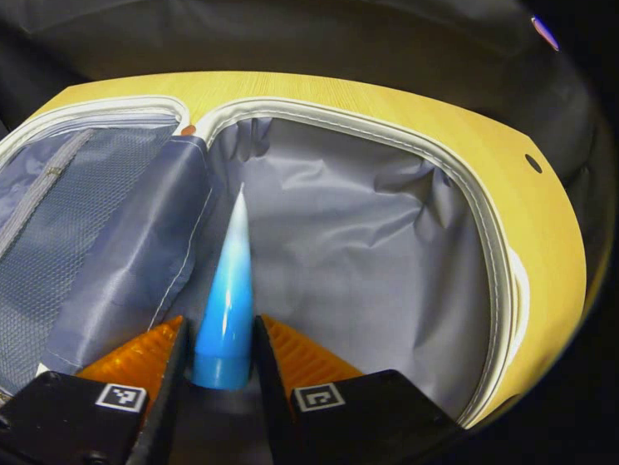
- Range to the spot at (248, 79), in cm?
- The depth is 32.7 cm.
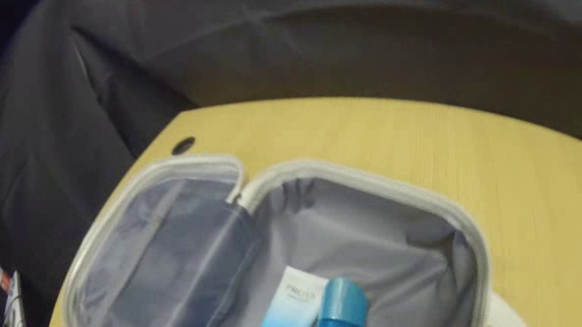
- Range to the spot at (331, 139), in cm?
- The depth is 47.0 cm.
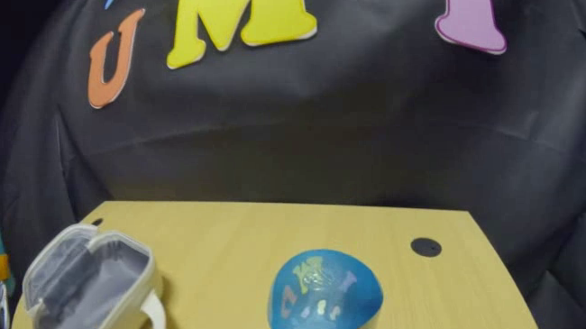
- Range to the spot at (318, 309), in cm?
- The depth is 7.1 cm.
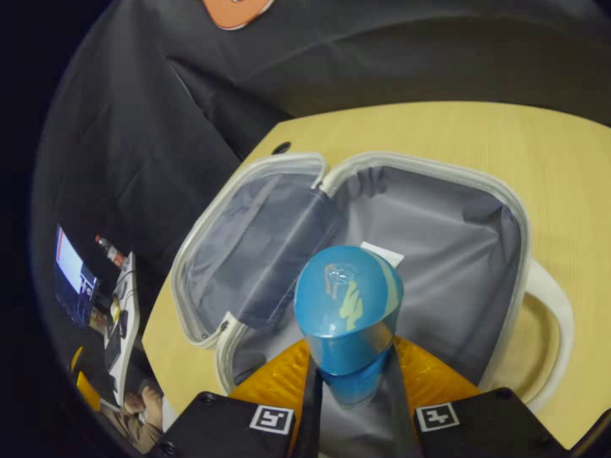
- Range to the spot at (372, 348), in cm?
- The depth is 8.6 cm.
